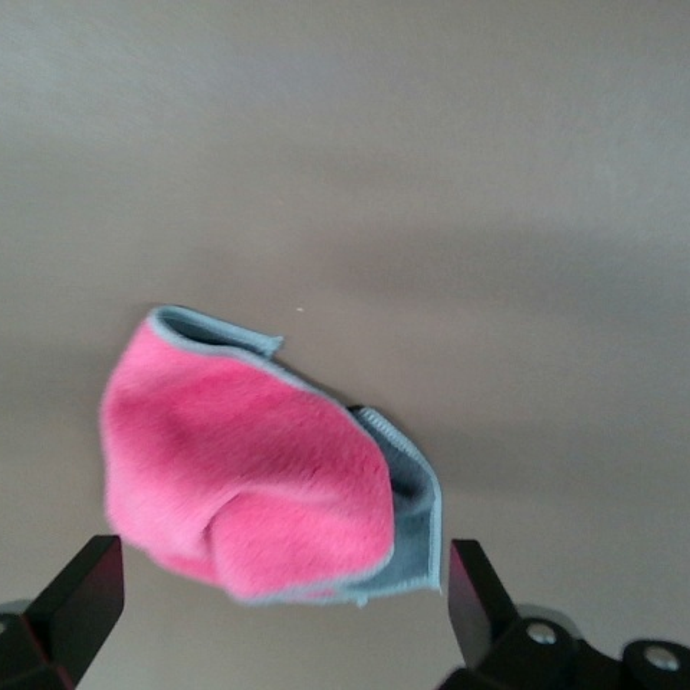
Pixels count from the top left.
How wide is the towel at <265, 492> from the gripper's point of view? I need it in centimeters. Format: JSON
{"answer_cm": 9.8}
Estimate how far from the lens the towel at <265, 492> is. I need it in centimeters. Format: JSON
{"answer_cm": 21.9}
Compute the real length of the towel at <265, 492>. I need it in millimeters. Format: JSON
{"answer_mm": 181}
